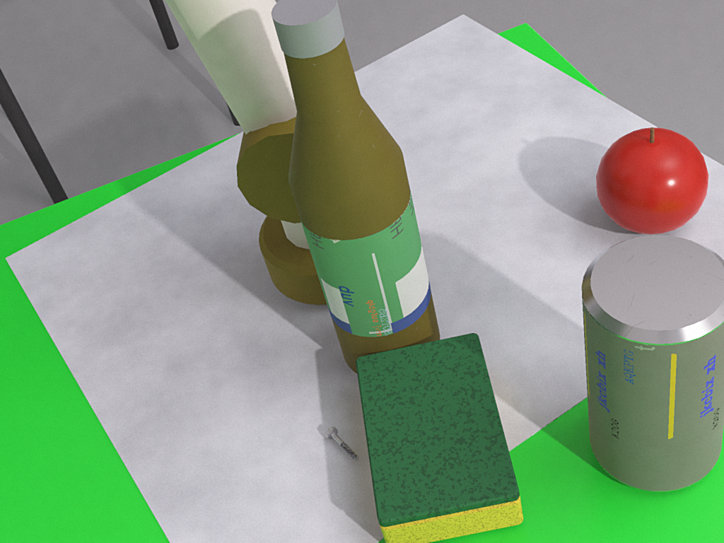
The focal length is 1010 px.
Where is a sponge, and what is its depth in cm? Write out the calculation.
Pixel: (436, 442)
Opposite edges: (368, 454), (502, 427)
Size in the image = sqrt((502 - 368)^2 + (454 - 427)^2) = 137 px
True size ≈ 7.0 cm
Depth = focal length * true size / size in the image = 1010 * 7.0 / 137 = 51.6 cm
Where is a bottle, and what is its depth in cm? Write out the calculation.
Pixel: (351, 192)
Opposite edges: (293, 194), (404, 160)
Size in the image = sqrt((404 - 293)^2 + (194 - 160)^2) = 116 px
True size ≈ 5.8 cm
Depth = focal length * true size / size in the image = 1010 * 5.8 / 116 = 50.5 cm
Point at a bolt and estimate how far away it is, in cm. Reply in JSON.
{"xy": [334, 435], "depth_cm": 56.1}
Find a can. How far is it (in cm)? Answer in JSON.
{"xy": [655, 360], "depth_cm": 43.1}
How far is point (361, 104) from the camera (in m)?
0.482
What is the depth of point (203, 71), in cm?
216.8
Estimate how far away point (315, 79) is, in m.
0.458
